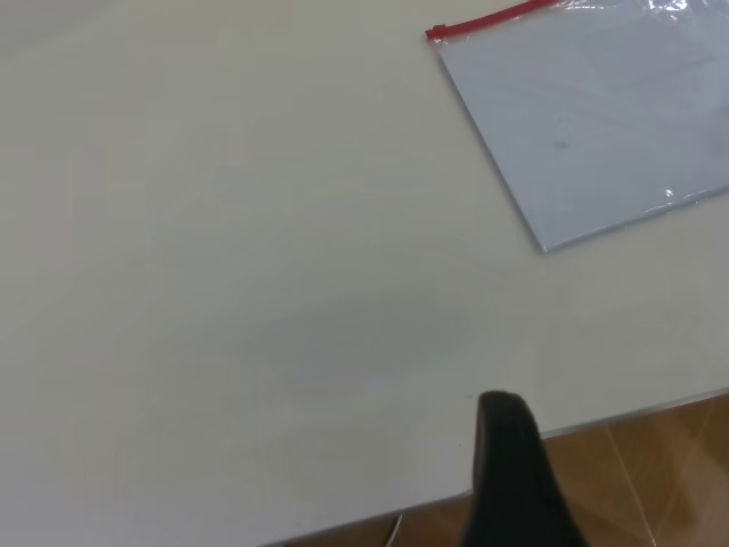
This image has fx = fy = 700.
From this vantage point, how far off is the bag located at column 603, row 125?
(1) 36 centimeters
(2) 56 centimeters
2
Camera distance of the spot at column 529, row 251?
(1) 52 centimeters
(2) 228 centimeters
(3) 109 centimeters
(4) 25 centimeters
1
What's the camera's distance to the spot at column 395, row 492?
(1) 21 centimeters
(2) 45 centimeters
2
